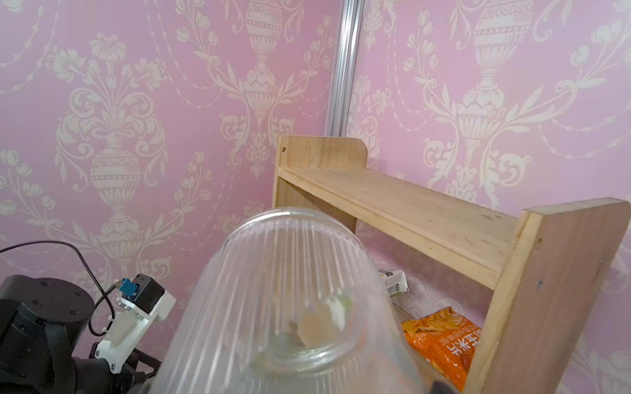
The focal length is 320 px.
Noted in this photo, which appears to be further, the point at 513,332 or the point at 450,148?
the point at 450,148

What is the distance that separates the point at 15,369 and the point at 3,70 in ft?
1.393

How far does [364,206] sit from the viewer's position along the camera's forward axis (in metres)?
0.396

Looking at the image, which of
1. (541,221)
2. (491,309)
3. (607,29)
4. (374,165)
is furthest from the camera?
(374,165)

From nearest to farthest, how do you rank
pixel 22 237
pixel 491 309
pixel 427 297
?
pixel 491 309 → pixel 22 237 → pixel 427 297

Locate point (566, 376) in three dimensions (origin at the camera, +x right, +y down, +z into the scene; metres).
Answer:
(0.350, 0.238, 0.477)

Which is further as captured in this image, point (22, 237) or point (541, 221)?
point (22, 237)

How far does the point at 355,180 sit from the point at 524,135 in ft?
0.817

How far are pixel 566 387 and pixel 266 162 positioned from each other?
0.623 m

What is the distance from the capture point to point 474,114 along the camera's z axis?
571 mm

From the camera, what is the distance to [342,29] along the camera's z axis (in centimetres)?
75.7

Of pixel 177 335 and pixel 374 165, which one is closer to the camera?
pixel 177 335

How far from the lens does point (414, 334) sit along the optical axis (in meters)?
0.480

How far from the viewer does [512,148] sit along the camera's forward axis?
527 mm

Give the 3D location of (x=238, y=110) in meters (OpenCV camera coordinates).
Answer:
(-0.163, -0.165, 0.666)

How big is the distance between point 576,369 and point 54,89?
85.3 centimetres

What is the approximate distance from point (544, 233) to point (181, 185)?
582mm

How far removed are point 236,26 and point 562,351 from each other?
2.210 feet

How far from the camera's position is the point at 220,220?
0.703 m

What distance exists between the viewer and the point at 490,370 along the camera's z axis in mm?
273

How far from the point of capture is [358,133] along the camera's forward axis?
78.3 centimetres

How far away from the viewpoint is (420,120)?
65.1cm

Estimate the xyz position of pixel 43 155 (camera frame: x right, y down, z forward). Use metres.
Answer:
(-0.441, -0.062, 0.486)
